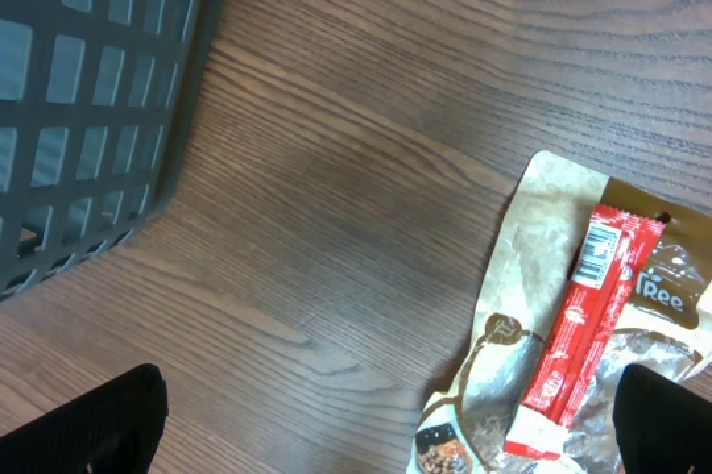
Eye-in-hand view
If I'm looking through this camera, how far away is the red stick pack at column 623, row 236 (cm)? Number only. 21.5
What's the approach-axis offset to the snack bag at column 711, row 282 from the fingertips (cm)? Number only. 12.4
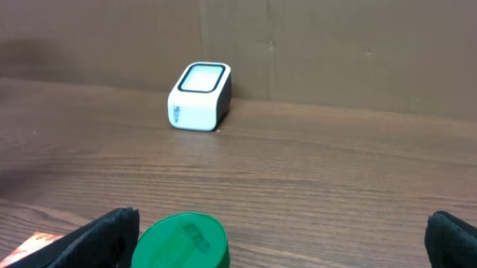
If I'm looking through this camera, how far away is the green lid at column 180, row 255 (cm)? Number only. 20.4
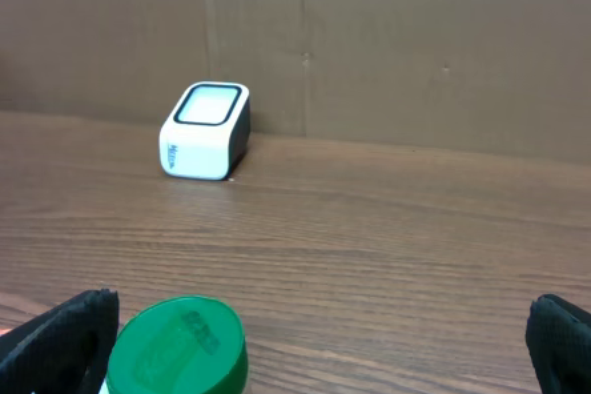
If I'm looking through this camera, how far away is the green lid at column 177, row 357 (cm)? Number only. 20.4
